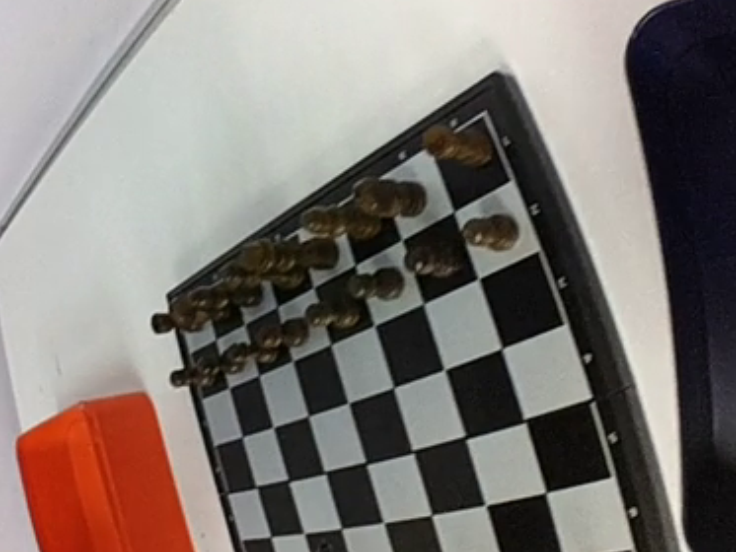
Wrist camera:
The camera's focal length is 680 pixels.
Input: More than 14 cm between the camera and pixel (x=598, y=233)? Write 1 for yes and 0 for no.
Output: 1
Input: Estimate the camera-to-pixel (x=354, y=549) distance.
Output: 34.4 cm
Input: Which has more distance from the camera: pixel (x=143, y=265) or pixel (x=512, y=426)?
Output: pixel (x=143, y=265)
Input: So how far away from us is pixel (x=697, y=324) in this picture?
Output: 22.5 cm
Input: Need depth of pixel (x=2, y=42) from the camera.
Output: 47.9 cm
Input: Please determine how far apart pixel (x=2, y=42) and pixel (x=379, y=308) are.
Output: 39.8 cm
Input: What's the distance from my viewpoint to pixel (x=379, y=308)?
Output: 32.8 cm
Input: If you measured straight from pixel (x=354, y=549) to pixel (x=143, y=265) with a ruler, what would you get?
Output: 27.6 cm
